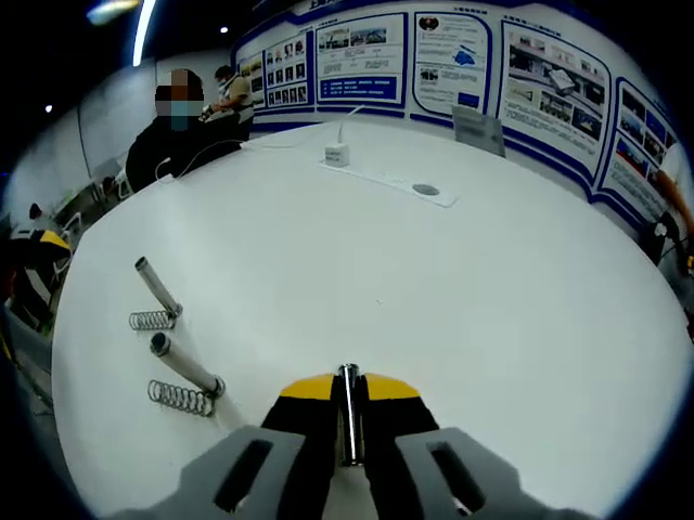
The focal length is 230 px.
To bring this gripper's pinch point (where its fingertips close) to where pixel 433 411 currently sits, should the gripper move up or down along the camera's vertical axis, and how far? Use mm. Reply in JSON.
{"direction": "down", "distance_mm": 20}

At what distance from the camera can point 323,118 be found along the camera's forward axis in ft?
7.886

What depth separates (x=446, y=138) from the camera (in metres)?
1.686

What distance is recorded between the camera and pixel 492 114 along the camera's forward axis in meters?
1.254

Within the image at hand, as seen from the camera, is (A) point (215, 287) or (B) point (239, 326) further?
(A) point (215, 287)

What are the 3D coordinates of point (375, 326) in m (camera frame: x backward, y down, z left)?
(-0.149, 0.040, -0.016)

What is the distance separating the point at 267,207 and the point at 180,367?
232 millimetres

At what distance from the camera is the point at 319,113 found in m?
2.387

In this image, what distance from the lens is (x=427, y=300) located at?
16.5cm

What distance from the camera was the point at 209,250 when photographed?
0.688ft

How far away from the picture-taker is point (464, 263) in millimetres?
196

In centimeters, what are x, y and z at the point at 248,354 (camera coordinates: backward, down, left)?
(-13.0, 5.7, 6.7)

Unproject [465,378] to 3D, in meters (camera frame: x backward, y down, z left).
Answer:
(-0.118, 0.070, -0.072)

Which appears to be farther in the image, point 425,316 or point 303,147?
point 303,147

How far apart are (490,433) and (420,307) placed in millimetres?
105

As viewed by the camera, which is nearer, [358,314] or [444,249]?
[358,314]

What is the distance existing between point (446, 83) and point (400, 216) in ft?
6.504

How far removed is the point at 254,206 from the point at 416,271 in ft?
0.732

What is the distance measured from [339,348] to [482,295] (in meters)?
0.124

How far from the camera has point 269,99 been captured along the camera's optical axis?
2691mm

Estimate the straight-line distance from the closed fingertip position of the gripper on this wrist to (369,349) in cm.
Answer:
1.7

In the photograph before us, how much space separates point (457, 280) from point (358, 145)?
47.9 cm

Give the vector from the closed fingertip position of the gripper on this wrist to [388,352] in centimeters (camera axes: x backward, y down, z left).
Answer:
(-1.0, -0.8, -2.0)

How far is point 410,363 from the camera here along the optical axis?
129 millimetres

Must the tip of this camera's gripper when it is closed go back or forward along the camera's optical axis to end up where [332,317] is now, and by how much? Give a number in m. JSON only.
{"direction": "forward", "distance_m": 0.029}

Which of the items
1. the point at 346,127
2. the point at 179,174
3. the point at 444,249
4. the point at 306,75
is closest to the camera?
the point at 444,249

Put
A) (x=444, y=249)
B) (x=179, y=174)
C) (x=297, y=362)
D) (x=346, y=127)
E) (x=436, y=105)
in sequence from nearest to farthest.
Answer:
(x=297, y=362)
(x=444, y=249)
(x=179, y=174)
(x=346, y=127)
(x=436, y=105)
